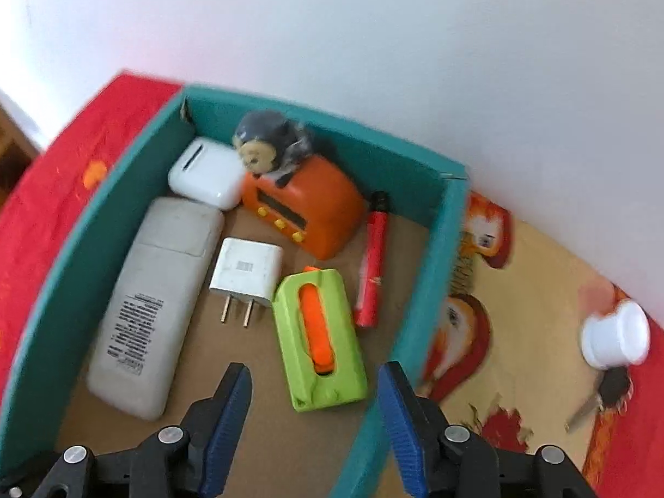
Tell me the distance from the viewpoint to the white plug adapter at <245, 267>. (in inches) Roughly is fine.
Maybe 7 inches.
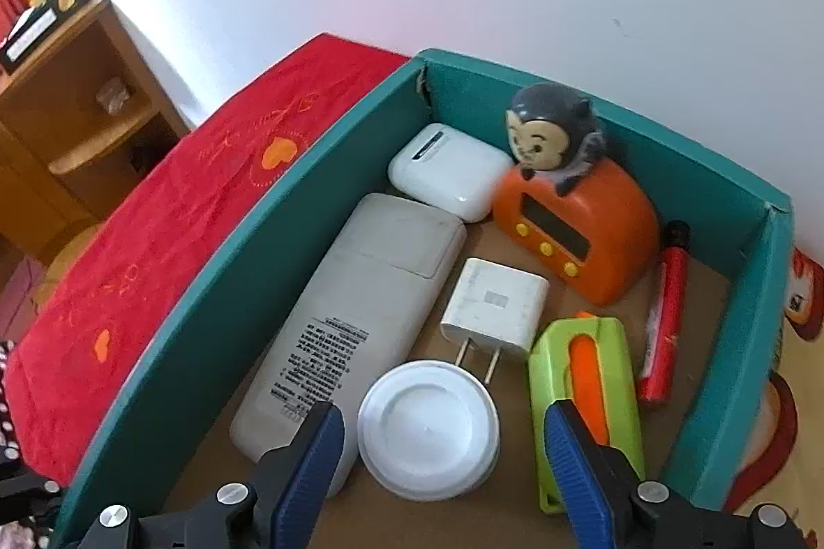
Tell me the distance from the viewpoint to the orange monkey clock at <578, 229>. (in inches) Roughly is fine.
Maybe 6 inches.
